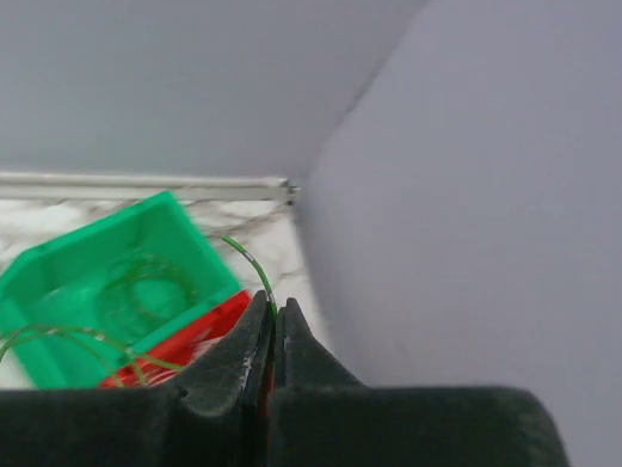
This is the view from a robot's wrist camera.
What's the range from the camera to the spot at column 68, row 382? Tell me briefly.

In this image, the depth of the spot at column 68, row 382 is roughly 364 mm.

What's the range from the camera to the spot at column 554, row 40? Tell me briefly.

In this image, the depth of the spot at column 554, row 40 is roughly 328 mm.

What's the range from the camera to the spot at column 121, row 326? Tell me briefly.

In this image, the depth of the spot at column 121, row 326 is roughly 439 mm.

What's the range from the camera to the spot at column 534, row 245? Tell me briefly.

In this image, the depth of the spot at column 534, row 245 is roughly 344 mm.

